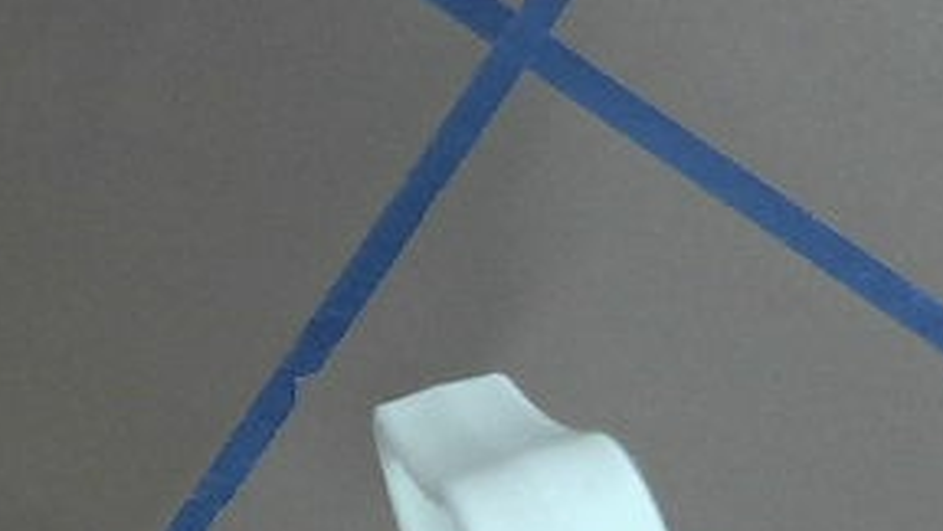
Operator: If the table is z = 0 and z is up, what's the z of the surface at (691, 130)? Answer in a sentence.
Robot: Its height is 0.0 centimeters.
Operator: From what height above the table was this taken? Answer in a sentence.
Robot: The camera is at 39.1 centimeters.
